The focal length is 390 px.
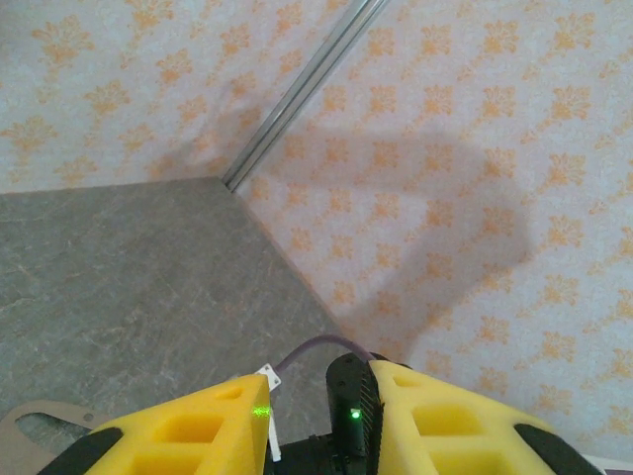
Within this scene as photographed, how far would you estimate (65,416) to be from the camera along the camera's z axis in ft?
1.235

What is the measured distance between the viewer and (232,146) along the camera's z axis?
30.27 inches

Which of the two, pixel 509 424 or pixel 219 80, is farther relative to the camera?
pixel 219 80

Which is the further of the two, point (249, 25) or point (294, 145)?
point (294, 145)

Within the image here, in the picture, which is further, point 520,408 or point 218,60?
point 520,408

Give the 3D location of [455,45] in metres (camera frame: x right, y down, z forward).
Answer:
(0.227, -0.305, 0.610)

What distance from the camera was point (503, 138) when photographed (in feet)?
1.978

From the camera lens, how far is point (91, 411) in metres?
0.393

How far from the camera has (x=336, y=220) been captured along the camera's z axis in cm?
76.9

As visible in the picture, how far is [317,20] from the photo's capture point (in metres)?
0.624

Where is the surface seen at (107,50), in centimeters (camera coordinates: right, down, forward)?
(-22.6, -20.8, 42.7)

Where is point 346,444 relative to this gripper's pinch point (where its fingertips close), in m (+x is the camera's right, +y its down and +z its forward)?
(0.027, 0.131, 0.218)

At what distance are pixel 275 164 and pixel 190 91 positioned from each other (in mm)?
273

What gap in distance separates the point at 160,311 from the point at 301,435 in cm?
26.0

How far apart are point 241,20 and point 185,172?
307 millimetres

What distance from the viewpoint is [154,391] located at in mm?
449

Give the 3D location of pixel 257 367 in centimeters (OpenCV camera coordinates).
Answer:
(-7.9, 18.9, 56.9)

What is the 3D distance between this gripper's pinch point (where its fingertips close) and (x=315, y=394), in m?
0.554

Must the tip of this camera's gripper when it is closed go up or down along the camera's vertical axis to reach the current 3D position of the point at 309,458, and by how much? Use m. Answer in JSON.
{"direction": "down", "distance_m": 0.149}

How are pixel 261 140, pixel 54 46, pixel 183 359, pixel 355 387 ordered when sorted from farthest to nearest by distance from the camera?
1. pixel 261 140
2. pixel 183 359
3. pixel 54 46
4. pixel 355 387

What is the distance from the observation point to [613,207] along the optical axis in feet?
1.814

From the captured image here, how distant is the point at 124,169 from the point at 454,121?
535 mm

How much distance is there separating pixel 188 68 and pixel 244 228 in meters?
0.322

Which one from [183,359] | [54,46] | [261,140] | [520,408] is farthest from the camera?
[261,140]

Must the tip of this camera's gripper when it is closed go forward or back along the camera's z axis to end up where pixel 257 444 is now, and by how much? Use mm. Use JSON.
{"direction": "back", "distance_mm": 17}

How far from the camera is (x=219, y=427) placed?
70mm

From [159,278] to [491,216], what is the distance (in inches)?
20.68
